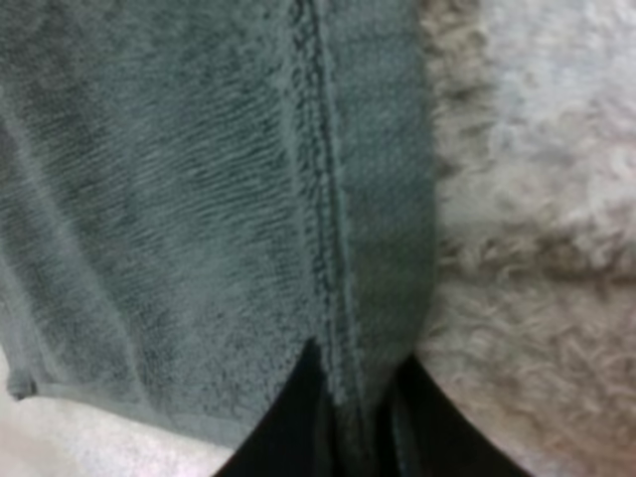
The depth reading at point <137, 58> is 14 cm.
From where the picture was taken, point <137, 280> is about 19 cm away.
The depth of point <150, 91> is 14 cm.
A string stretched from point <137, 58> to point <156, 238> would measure 5 cm.
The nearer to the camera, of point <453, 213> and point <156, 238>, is point <453, 213>.
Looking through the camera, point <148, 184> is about 16 cm away.
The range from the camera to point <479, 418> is 12 cm.
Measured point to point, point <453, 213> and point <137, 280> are 12 cm apart.
